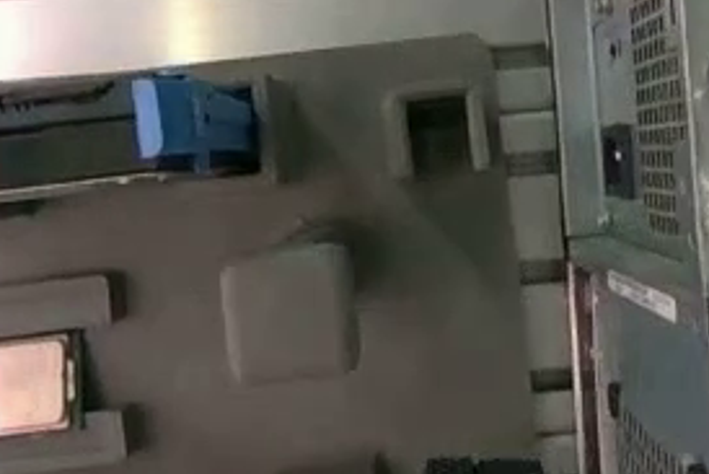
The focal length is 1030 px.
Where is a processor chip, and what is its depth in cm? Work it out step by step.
Location: (29, 374)
Endpoints: (22, 337), (30, 432)
Apparent size = sqrt((30 - 22)**2 + (432 - 337)**2) = 95 px
Physical size ~ 3.3 cm
Distance from the camera = focal length * physical size / apparent size = 1030 * 3.3 / 95 = 35.8 cm
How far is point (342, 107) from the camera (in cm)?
37.3
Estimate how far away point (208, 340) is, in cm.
36.7
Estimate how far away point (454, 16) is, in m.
0.38
